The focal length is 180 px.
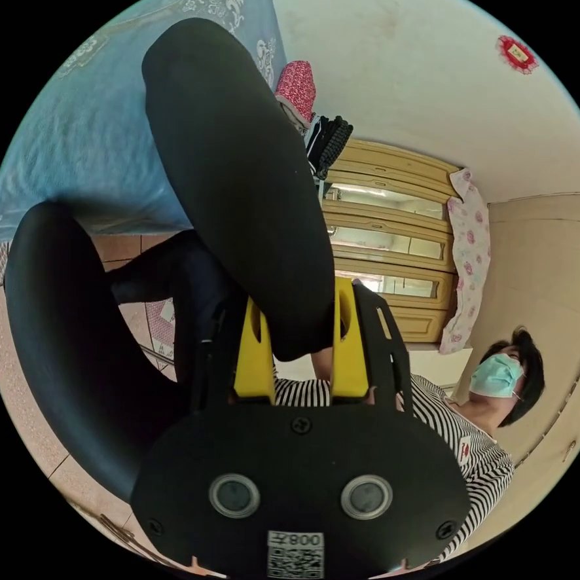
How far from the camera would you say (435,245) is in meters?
1.629

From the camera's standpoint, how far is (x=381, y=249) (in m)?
1.742

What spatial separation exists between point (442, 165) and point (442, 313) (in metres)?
1.782

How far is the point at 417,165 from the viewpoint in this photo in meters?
1.431

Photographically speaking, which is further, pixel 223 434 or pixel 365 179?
pixel 365 179

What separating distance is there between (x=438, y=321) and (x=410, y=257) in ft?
3.113

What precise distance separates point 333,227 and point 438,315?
5.517 feet

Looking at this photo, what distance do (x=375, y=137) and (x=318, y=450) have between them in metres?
2.308

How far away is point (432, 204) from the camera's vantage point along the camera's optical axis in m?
1.523

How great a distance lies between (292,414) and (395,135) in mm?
2277

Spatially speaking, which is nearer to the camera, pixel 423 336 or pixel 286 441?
pixel 286 441

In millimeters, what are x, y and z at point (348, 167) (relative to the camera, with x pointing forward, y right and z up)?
(1597, 598, 1281)

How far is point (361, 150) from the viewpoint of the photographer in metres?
1.533

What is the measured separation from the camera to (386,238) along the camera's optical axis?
173.5cm

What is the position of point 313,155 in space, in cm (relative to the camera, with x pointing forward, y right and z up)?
(109.9, 16.1, 96.4)

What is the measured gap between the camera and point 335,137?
1030 mm

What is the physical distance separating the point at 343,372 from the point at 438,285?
7.771 ft

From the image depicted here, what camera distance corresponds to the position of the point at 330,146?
3.497 ft

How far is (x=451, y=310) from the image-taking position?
172.0 cm

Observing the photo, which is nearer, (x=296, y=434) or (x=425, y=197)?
(x=296, y=434)

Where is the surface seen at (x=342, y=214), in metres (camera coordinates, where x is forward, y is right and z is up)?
(1.749, 0.540, 0.782)
